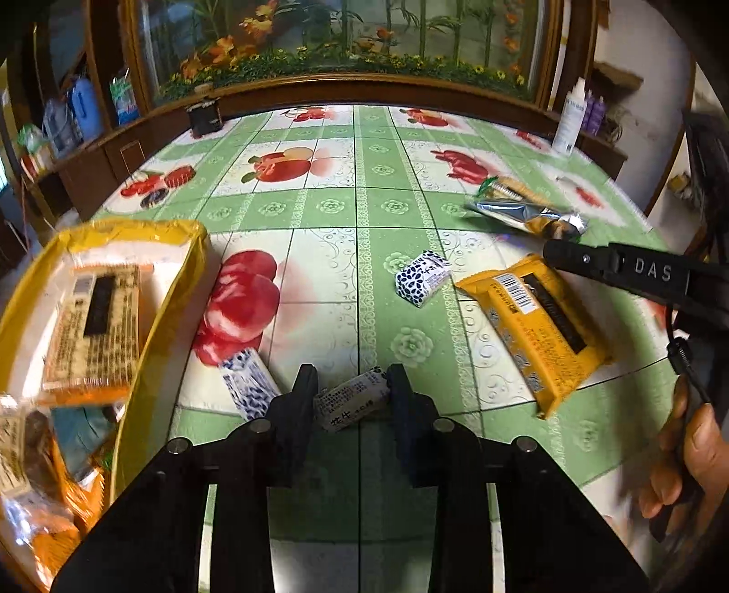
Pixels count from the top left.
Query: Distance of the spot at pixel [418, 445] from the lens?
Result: That's 6.9 cm.
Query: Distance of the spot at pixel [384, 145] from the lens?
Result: That's 30.3 cm.
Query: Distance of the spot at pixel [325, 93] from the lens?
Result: That's 86.5 cm.
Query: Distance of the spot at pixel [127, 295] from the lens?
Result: That's 12.6 cm.
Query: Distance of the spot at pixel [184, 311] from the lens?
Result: That's 13.0 cm.
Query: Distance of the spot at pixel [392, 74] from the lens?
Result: That's 83.9 cm.
